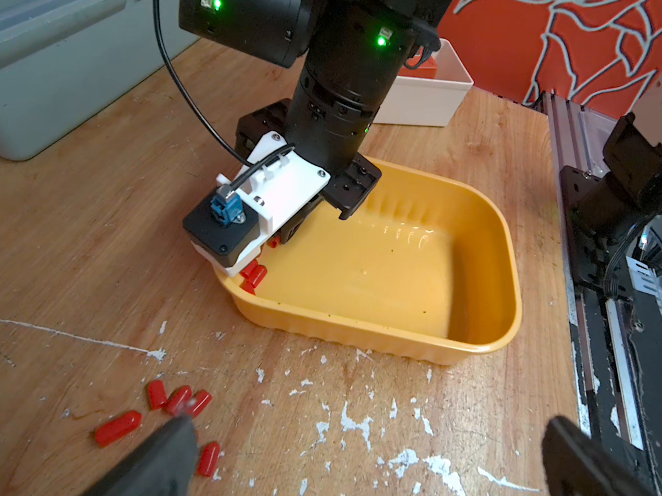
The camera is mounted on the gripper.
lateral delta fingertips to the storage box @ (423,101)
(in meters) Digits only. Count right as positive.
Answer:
0.081
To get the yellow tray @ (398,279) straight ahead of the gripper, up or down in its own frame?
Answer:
down
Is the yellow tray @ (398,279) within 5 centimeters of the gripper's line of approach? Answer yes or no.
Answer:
no
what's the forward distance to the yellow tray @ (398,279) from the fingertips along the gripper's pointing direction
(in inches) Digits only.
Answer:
9.0
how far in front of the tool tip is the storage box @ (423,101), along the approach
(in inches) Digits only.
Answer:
17.2
